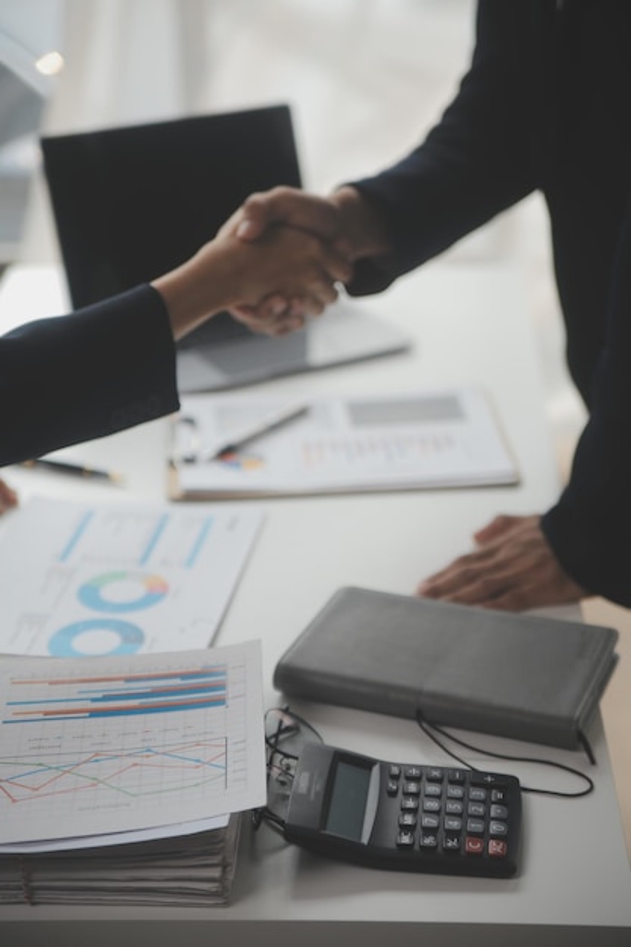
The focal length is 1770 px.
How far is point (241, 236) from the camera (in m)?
1.56
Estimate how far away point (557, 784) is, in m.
1.13
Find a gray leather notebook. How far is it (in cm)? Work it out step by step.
Pixel: (453, 666)
Endpoints: (289, 648), (604, 684)
Size in pixels = √((604 − 289)² + (684 − 648)²) = 317 px
True size ≈ 21.4 cm
Distance from the camera = focal length × true size / size in pixels = 1770 × 21.4 / 317 = 119.5 cm
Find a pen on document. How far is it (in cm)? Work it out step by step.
Pixel: (256, 430)
Endpoints: (200, 459), (307, 404)
Size in pixels = √((307 − 200)² + (459 − 404)²) = 120 px
True size ≈ 10.5 cm
Distance from the camera = focal length × true size / size in pixels = 1770 × 10.5 / 120 = 154.9 cm
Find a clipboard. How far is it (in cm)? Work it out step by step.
Pixel: (339, 445)
Endpoints: (173, 451), (506, 439)
Size in pixels = √((506 − 173)² + (451 − 439)²) = 333 px
True size ≈ 28.5 cm
Distance from the camera = focal length × true size / size in pixels = 1770 × 28.5 / 333 = 151.5 cm
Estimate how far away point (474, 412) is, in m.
1.57
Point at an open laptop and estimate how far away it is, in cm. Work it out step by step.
Pixel: (174, 217)
Endpoints: (56, 135), (347, 362)
Size in pixels = √((347 − 56)² + (362 − 135)²) = 369 px
True size ≈ 35.3 cm
Distance from the camera = focal length × true size / size in pixels = 1770 × 35.3 / 369 = 169.3 cm
